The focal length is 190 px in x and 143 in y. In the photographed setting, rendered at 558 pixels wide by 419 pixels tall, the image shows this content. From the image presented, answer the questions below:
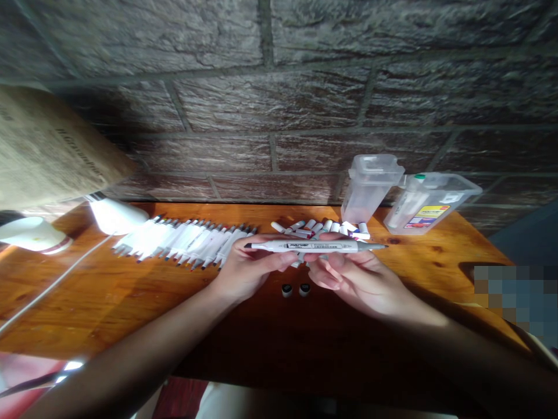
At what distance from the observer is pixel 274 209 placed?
463 mm

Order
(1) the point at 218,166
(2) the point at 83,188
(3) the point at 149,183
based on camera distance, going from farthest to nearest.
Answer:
(3) the point at 149,183 > (1) the point at 218,166 > (2) the point at 83,188

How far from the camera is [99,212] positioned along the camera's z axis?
0.360 meters

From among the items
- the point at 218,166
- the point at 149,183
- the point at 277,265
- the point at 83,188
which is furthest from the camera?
the point at 149,183

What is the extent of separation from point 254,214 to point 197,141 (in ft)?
0.778

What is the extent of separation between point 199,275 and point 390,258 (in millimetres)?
336

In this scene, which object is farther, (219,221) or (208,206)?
(208,206)

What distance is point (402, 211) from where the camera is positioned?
1.168 feet

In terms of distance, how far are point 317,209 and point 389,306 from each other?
0.987 ft

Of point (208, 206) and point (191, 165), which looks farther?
point (208, 206)

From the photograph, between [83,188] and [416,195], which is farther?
[416,195]

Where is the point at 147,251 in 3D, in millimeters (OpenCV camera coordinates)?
(-254, 108, 346)

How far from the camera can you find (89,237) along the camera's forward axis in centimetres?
39.4

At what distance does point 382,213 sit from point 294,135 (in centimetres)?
31.7

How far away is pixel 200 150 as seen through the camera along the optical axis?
381 mm

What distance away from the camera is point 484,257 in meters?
0.331

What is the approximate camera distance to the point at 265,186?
45.0cm

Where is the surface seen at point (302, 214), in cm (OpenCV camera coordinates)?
(5.4, 1.7, 44.0)

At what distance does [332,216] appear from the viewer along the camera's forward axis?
43.3 centimetres

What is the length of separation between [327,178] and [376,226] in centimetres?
17.2

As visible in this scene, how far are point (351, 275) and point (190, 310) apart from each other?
7.10 inches

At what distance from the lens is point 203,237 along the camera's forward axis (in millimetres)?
371

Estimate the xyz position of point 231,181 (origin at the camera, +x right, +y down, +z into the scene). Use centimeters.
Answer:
(-11.5, -9.0, 44.7)
